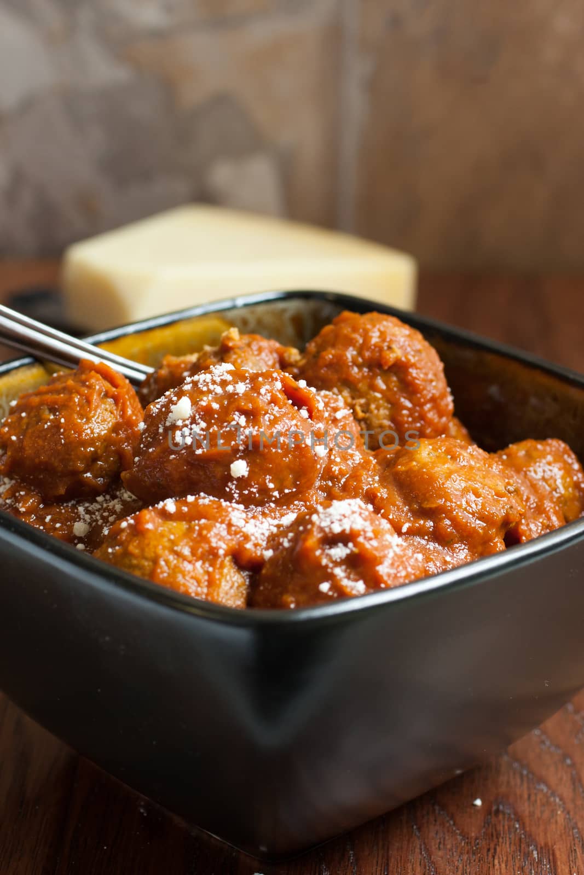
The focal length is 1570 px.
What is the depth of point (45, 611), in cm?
31.1
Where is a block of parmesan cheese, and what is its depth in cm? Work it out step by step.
Position in the image: (220, 264)
Edge pixels: (62, 272), (411, 259)
Apparent span = √((411 - 62)² + (272 - 259)²) = 349 px
Physical span ≈ 13.5 cm
Distance from the camera = focal length · physical span / apparent span = 1570 · 13.5 / 349 = 60.7 cm
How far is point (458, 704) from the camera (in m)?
0.316
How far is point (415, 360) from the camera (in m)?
0.377
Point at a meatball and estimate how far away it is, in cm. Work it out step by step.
Position in the image: (342, 558)
Edge pixels: (260, 572), (452, 555)
Apparent span = √((452 - 260)² + (572 - 555)²) = 193 px
Physical span ≈ 3.9 cm
Distance from the camera = focal length · physical span / apparent span = 1570 · 3.9 / 193 = 31.7 cm
